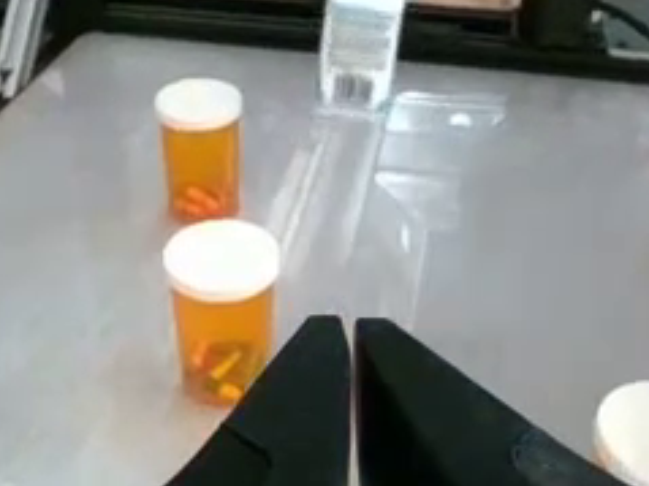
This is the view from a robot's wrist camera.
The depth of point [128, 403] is 37 centimetres.
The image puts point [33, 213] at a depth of 49 centimetres.
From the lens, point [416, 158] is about 54 centimetres away.
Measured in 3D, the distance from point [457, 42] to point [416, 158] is 14 centimetres.
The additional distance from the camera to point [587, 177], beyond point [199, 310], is 18 centimetres.
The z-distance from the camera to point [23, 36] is 62 centimetres.
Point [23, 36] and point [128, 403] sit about 35 centimetres from each other.
